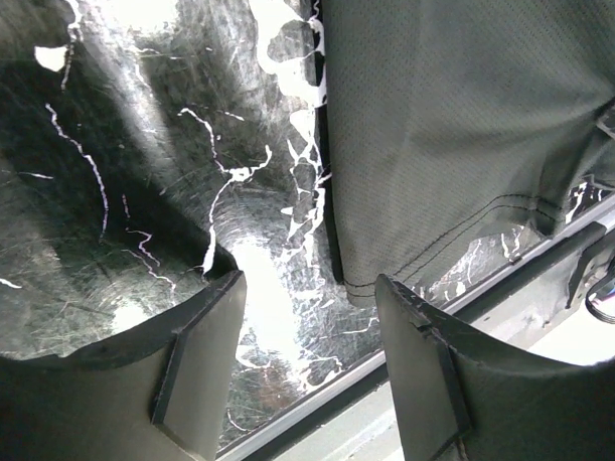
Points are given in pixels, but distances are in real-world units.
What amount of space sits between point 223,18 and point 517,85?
12.6cm

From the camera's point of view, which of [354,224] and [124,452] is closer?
[124,452]

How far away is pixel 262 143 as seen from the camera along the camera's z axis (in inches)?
5.04

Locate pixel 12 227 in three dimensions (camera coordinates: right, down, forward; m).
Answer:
(-0.078, -0.001, 0.104)

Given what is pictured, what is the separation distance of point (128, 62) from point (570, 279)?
0.384 meters

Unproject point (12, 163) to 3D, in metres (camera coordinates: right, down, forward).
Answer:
(-0.073, -0.016, 0.097)

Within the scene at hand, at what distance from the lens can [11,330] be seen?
0.387 feet

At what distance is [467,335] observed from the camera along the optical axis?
0.087 m

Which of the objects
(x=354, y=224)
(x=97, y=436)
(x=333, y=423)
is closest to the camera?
(x=97, y=436)

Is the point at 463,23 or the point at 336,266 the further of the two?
the point at 336,266

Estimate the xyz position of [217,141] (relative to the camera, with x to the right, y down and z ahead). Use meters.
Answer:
(-0.027, -0.027, 0.120)

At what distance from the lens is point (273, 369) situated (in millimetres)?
195

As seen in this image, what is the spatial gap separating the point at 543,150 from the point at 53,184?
0.222m

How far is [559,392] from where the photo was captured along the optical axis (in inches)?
1.75

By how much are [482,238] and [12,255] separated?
223 mm

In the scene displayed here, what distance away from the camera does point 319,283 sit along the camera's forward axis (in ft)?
0.585

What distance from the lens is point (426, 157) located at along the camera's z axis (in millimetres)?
161

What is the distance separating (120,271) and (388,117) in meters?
0.104

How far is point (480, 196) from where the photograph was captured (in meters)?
0.200

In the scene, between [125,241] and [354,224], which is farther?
[354,224]

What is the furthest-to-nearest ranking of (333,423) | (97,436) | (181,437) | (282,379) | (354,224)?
(333,423), (282,379), (354,224), (181,437), (97,436)

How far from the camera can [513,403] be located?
0.050m
